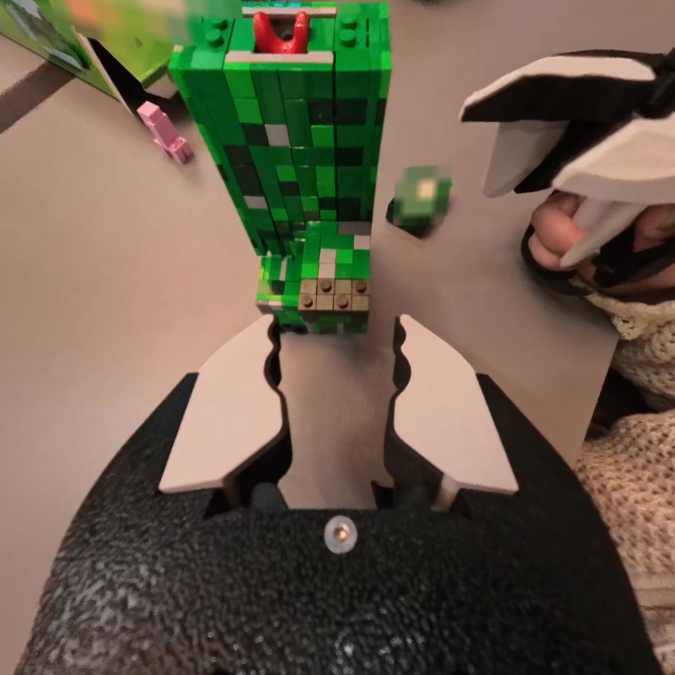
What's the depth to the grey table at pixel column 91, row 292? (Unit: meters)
0.224 m.
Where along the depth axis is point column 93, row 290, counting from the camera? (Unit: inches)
8.8 in.
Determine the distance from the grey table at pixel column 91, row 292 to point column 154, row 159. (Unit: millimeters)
139 mm.
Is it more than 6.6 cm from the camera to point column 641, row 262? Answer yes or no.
Yes.
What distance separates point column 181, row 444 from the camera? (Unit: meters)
0.068 m.
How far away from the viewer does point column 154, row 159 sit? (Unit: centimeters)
26.5 cm.
